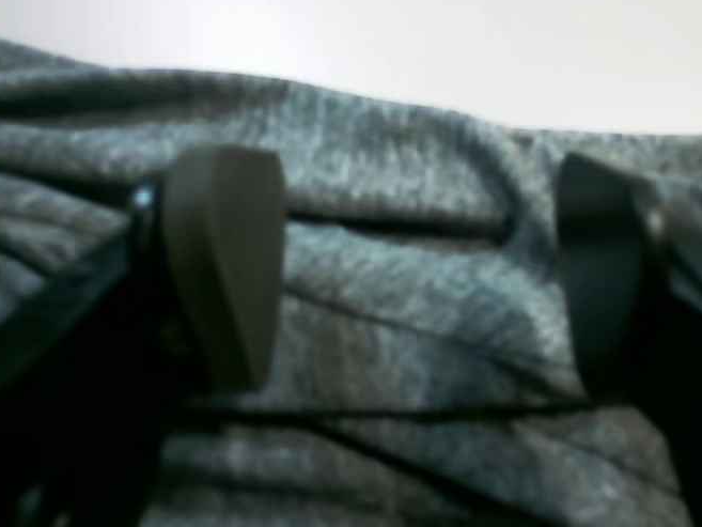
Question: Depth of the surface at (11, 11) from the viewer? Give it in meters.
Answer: 0.201 m

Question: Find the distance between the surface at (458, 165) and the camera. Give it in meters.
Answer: 0.121 m

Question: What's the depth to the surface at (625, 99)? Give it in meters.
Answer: 0.161 m

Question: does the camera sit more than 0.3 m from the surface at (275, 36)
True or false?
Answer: false

